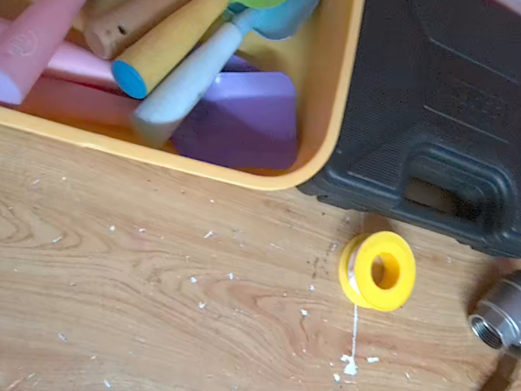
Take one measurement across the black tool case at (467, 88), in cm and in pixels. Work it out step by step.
Actual span ≈ 18.4 cm
Endpoints: (426, 227), (494, 2)
Span in the image = √((494 - 426)² + (227 - 2)²) = 235 px
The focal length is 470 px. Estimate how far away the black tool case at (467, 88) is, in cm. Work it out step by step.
Depth = focal length · actual span / span in the image = 470 · 18.4 / 235 = 36.8 cm
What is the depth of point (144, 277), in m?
0.32
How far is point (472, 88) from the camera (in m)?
0.36
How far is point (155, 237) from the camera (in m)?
0.32
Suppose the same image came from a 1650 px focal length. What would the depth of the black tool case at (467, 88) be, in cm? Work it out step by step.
Depth = focal length · actual span / span in the image = 1650 · 18.4 / 235 = 129.2 cm
